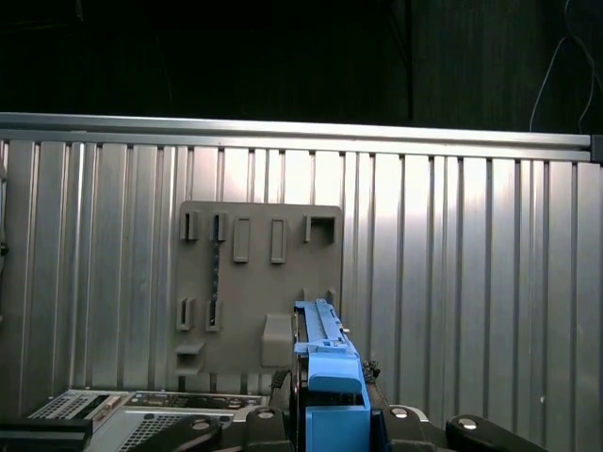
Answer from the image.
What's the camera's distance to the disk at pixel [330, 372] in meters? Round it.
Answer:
Estimated at 0.12 m.
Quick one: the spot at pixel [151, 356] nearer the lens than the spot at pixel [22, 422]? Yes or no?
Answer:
No.
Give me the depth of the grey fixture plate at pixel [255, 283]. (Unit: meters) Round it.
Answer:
It's about 0.47 m away.
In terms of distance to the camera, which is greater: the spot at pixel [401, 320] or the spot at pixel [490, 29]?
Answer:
The spot at pixel [490, 29] is further away.
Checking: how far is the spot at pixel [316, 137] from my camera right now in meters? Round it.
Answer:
0.49 m, roughly.
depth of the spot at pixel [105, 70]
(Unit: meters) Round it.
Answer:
I'd estimate 1.30 m.
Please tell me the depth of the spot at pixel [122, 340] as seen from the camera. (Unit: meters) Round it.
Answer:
Close to 0.47 m.
